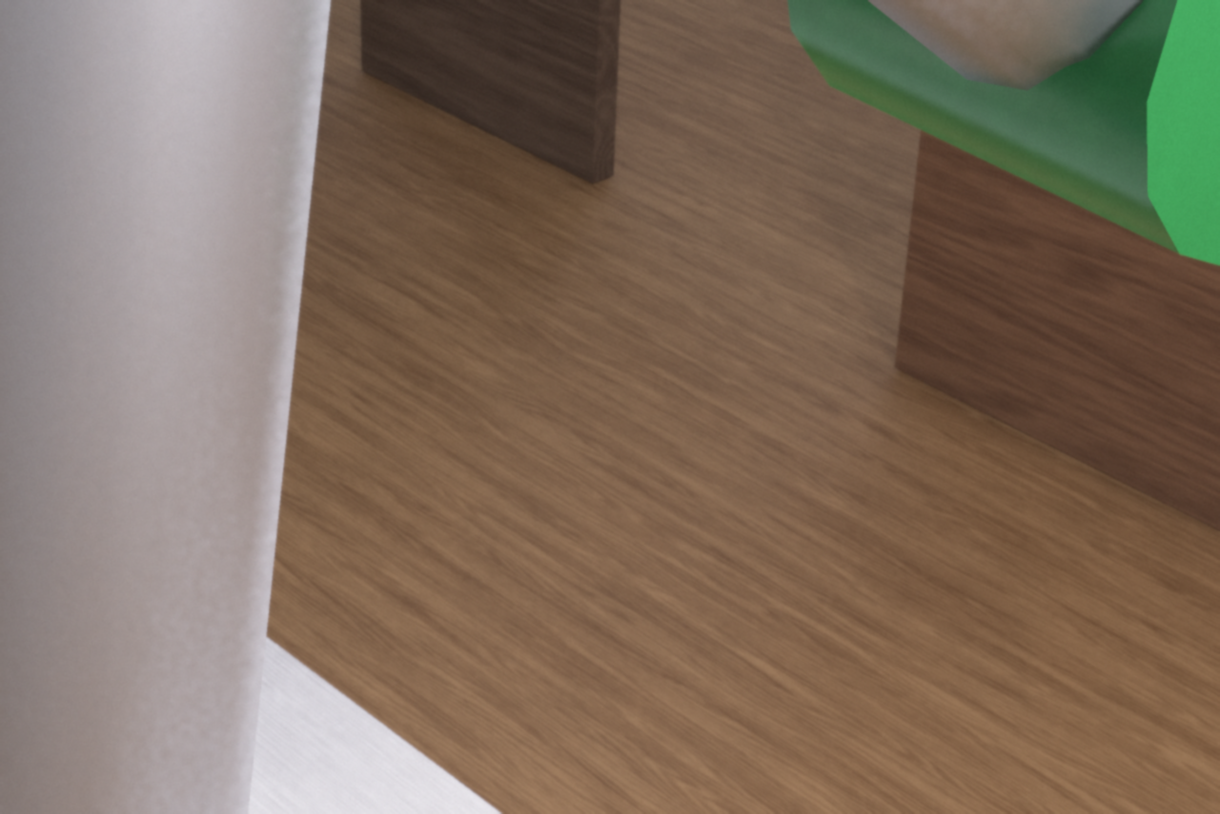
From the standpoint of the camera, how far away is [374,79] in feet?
10.37

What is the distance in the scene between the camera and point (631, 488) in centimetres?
231.8

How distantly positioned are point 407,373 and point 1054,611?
0.73m

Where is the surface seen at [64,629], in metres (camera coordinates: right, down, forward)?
(-0.060, 0.024, 0.264)

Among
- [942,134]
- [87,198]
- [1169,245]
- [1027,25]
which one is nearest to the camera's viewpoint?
[87,198]

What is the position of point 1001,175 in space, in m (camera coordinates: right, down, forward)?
(0.381, -0.225, 2.340)

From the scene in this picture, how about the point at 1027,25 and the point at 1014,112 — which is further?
the point at 1014,112

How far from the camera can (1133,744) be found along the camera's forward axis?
2.00 m

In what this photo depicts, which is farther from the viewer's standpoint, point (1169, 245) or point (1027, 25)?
point (1169, 245)

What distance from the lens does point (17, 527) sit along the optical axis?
0.26 m

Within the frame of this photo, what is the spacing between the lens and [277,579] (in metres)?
2.17

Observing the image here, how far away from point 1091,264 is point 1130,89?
1.90 metres

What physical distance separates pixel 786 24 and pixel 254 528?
3165 millimetres

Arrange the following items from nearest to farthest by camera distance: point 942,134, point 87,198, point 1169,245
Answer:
point 87,198 < point 1169,245 < point 942,134

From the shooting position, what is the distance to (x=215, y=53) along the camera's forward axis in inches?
9.62

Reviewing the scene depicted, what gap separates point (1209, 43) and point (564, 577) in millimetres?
1772

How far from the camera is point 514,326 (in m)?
2.59

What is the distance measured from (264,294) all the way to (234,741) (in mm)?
61

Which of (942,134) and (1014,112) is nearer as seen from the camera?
(1014,112)

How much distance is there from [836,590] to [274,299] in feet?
6.35

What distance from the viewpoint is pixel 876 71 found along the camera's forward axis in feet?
1.60

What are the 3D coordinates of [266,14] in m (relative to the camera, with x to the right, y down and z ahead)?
(-0.035, -0.040, 0.247)

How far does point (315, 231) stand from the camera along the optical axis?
277.1cm
